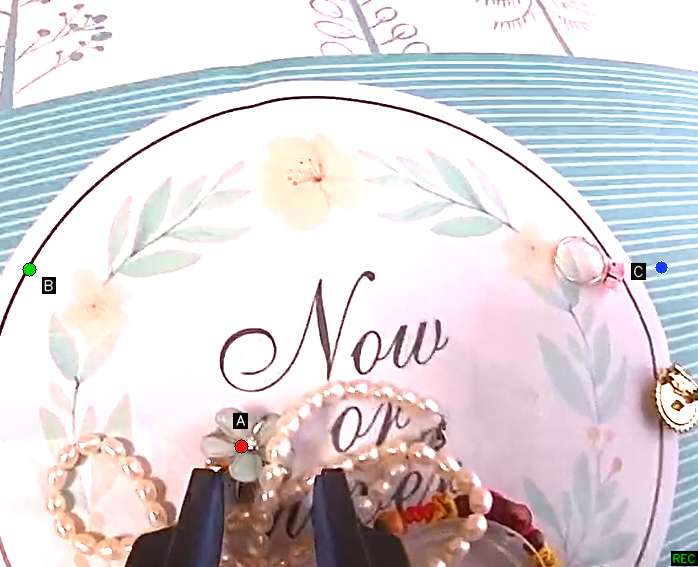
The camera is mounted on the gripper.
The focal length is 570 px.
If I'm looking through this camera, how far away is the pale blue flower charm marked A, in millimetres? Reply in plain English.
Approximately 129 mm.
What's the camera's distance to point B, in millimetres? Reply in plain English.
That's 140 mm.
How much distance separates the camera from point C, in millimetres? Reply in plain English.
168 mm or so.
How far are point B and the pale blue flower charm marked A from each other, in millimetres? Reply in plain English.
Straight line: 78 mm.
